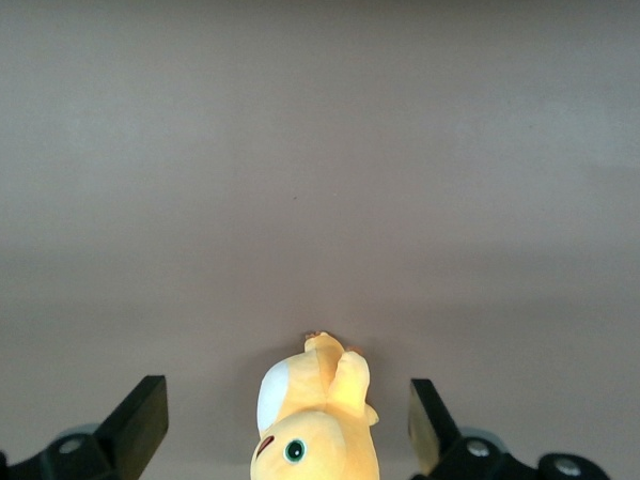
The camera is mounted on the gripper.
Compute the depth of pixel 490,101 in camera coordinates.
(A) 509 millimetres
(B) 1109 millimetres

A

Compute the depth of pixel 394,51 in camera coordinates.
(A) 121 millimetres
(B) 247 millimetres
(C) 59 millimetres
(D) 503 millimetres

D

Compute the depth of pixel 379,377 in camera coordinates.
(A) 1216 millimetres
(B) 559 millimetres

B

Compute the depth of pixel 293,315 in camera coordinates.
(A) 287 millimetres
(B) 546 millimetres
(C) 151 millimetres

B

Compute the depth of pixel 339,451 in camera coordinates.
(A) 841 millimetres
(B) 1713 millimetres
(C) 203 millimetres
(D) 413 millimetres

D

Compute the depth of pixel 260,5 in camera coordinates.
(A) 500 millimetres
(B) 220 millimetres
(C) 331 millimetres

A

